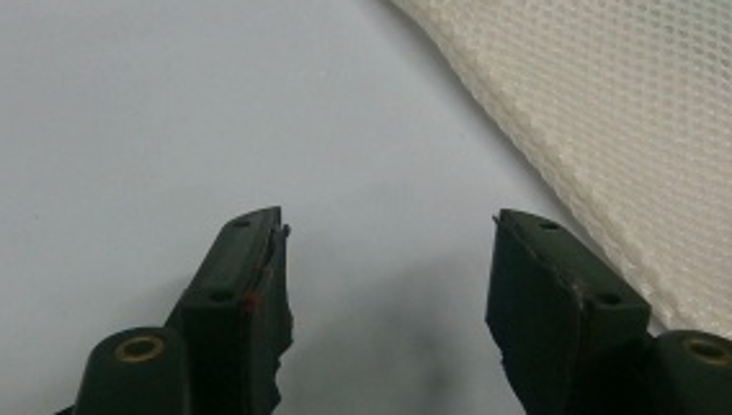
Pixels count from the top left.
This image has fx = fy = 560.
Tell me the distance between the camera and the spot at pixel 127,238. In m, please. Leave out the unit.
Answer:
0.13
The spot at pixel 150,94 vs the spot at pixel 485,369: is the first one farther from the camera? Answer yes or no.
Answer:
Yes.
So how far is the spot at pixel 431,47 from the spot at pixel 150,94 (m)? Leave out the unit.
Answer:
0.09
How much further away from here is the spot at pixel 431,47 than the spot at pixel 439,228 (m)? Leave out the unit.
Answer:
0.04
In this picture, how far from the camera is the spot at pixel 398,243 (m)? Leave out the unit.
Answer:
0.14
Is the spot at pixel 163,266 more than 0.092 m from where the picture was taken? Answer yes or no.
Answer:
Yes.
